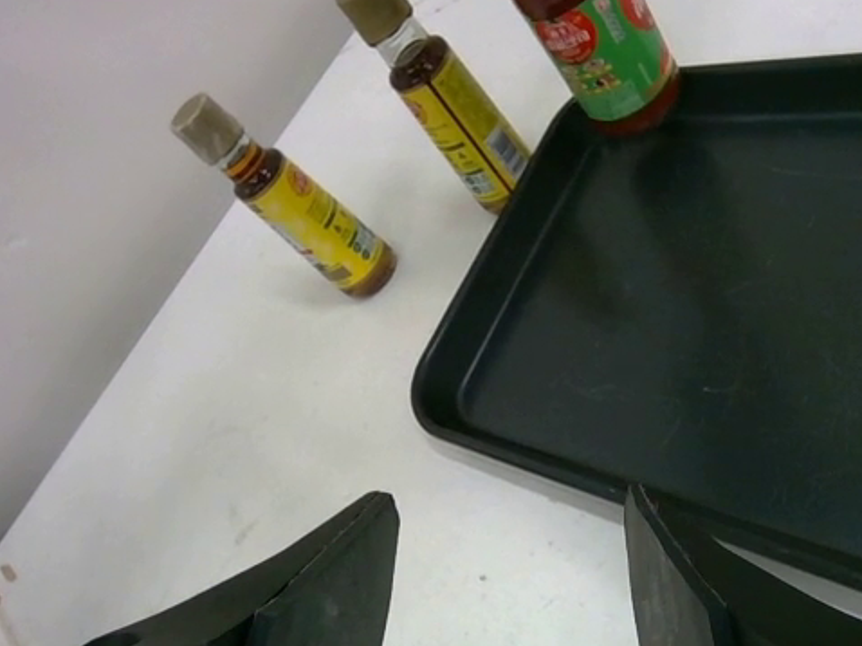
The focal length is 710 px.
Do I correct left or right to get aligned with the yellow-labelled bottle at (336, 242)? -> left
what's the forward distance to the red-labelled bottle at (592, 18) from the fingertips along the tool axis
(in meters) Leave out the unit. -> 0.259
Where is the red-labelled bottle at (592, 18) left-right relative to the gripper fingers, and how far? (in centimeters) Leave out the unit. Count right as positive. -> 3.3
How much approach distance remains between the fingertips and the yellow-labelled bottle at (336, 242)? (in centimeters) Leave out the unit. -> 28.4
